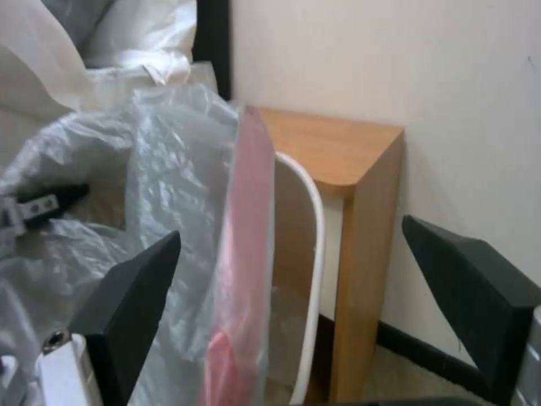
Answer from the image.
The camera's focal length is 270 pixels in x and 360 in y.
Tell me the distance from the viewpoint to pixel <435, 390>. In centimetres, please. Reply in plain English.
Pixel <435, 390> lies at roughly 63.3 cm from the camera.
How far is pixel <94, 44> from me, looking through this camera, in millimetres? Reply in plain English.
Measured from the camera, pixel <94, 44> is 612 mm away.
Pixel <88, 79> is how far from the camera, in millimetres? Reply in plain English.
Pixel <88, 79> has a depth from the camera of 433 mm.
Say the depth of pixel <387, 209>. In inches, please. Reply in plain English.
The distance from the camera to pixel <387, 209> is 22.0 in.
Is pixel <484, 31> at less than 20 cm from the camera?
no
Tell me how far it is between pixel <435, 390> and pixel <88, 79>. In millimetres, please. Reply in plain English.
The real-world distance between pixel <435, 390> and pixel <88, 79> is approximately 855 mm.
